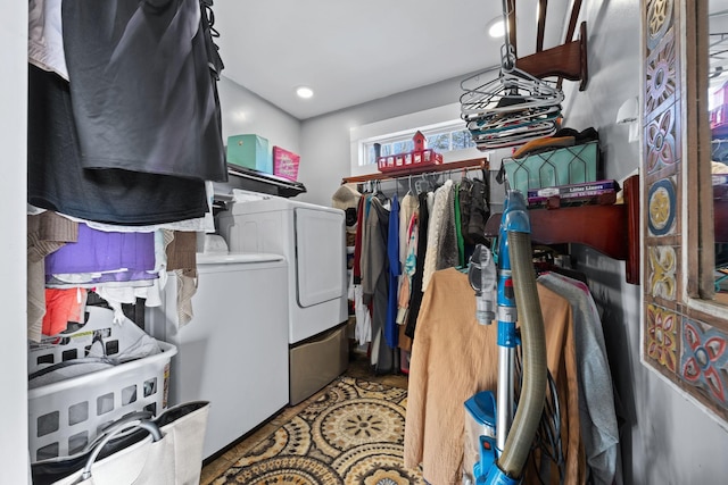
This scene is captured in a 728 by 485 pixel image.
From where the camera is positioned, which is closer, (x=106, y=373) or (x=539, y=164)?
(x=106, y=373)

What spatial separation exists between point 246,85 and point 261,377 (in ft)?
7.89

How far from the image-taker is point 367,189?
2592 millimetres

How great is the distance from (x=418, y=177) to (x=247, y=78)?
171 centimetres

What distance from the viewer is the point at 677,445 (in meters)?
0.49

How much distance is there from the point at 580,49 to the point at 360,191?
72.0 inches

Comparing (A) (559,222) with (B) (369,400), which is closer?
(A) (559,222)

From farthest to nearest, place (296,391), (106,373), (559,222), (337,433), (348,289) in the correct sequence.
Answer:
(348,289) → (296,391) → (337,433) → (106,373) → (559,222)

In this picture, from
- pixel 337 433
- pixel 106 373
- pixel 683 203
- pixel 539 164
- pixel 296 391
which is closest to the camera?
pixel 683 203

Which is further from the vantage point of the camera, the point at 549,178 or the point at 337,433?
the point at 337,433

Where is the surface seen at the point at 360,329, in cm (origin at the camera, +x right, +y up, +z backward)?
(-3, -73, -225)

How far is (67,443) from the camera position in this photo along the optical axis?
85cm

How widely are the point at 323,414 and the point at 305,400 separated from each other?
0.23 metres

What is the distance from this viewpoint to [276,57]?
2.08 meters

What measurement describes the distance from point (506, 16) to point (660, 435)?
1148 millimetres

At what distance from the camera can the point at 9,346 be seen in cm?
46

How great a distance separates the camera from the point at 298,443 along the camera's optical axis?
1452mm

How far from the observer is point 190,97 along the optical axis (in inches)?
30.2

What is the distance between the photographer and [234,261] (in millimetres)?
1452

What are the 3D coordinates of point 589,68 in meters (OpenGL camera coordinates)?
(0.90, 0.69, -1.08)

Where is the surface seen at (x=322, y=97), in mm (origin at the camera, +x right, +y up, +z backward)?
(-403, 1412, -2631)

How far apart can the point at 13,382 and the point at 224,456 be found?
125 centimetres

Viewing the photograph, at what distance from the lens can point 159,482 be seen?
2.84 ft
